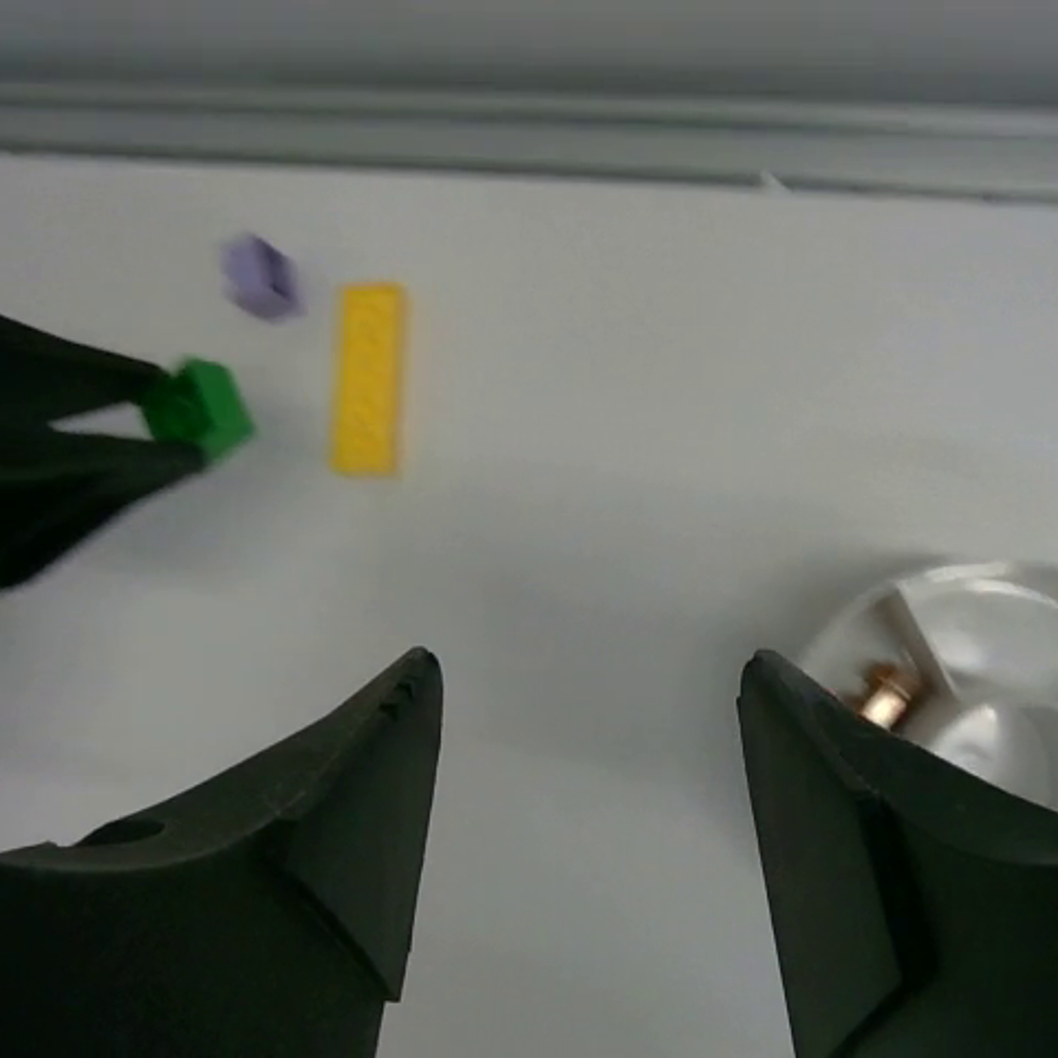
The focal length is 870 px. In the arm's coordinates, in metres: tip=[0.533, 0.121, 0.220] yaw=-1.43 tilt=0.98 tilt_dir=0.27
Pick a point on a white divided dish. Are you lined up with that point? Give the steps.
White divided dish: at (1054, 673)
Where the gripper would land if lowered straight down: (699, 656)
Offset right in the image ≈ 0.138 m
Offset up in the image ≈ -0.008 m
Image right, in the arm's axes = (cos(yaw), sin(yaw)) = (cos(-1.43), sin(-1.43)) = (0.140, -0.990)
Image up, in the arm's axes = (-sin(yaw), cos(yaw)) = (0.990, 0.140)
Move = offset right × image right + offset up × image up = 0.138 × (0.140, -0.990) + (-0.008) × (0.990, 0.140) = (0.011, -0.138) m
New position = tip + move = (0.533, 0.121) + (0.011, -0.138) = (0.544, -0.017) m
Length of the move = √(0.011² + (-0.138)²) = 0.138 m
Lined up (within 0.02 m)? 0.138 ≥ 0.02, so no
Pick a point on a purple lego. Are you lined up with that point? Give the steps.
Purple lego: at (261, 274)
Where the gripper would land if lowered straight down: (699, 656)
Offset right in the image ≈ -0.205 m
Offset up in the image ≈ 0.184 m
Image right, in the arm's axes = (cos(yaw), sin(yaw)) = (cos(-1.43), sin(-1.43)) = (0.140, -0.990)
Image up, in the arm's axes = (-sin(yaw), cos(yaw)) = (0.990, 0.140)
Move = offset right × image right + offset up × image up = -0.205 × (0.140, -0.990) + 0.184 × (0.990, 0.140) = (0.153, 0.229) m
New position = tip + move = (0.533, 0.121) + (0.153, 0.229) = (0.686, 0.350) m
Length of the move = √(0.153² + 0.229²) = 0.275 m
Lined up (within 0.02 m)? 0.275 ≥ 0.02, so no
